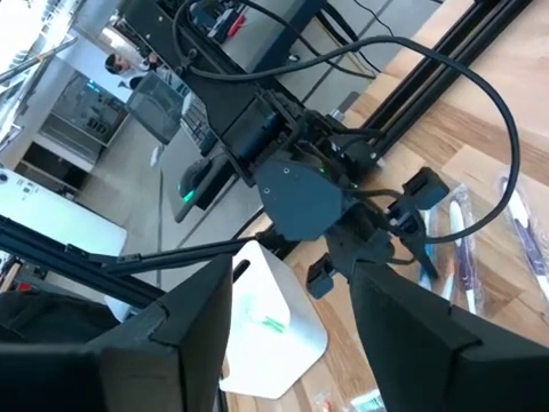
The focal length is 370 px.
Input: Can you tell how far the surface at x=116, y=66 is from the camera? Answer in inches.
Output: 151.3 inches.
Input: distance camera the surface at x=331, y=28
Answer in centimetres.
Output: 137.9 centimetres.
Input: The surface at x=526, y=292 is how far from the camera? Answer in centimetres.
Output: 34.2 centimetres.
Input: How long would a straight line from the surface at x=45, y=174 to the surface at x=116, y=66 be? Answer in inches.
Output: 71.0 inches.
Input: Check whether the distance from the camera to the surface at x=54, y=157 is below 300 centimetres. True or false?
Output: False.
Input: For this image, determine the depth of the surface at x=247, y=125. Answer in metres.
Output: 0.359 metres.
